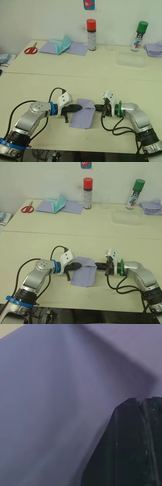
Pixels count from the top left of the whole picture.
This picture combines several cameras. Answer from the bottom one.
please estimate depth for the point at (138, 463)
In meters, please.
0.060
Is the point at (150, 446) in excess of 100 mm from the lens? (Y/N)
N
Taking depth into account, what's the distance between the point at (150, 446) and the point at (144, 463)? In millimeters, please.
5
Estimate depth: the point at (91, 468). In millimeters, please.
68
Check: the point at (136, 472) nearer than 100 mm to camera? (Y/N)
Y
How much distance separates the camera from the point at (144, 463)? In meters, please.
0.060
